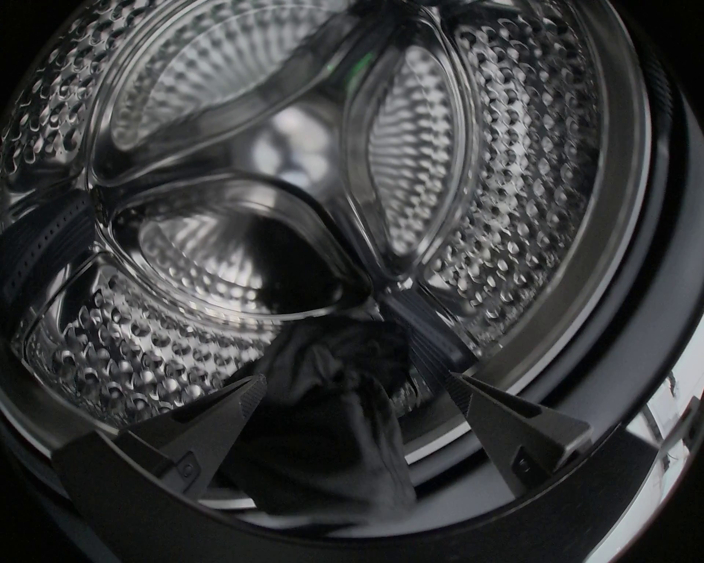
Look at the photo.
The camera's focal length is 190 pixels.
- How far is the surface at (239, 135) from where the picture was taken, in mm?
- 124 millimeters
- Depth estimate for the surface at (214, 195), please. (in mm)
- 155 millimeters
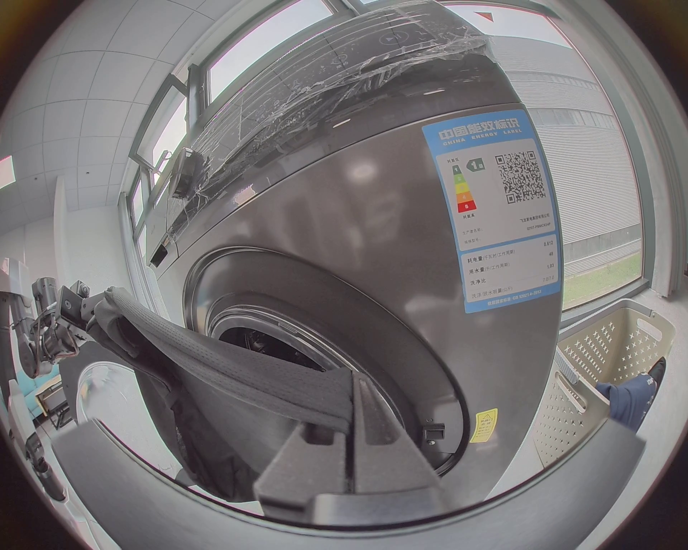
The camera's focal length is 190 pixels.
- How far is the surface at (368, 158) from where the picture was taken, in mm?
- 96 millimeters
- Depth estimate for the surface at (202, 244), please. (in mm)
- 176 millimeters
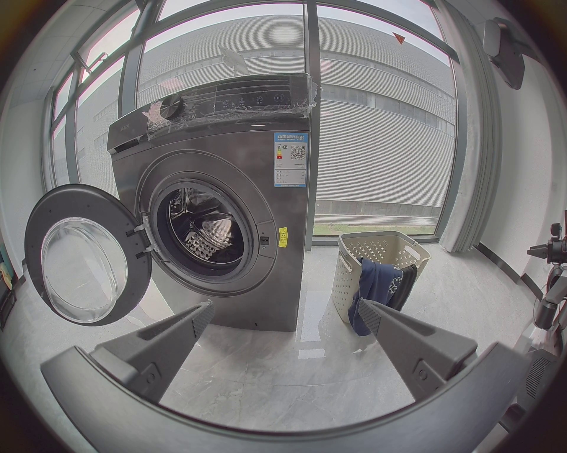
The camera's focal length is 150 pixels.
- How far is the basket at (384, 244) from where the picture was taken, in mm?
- 699 millimeters
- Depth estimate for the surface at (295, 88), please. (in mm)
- 228 millimeters
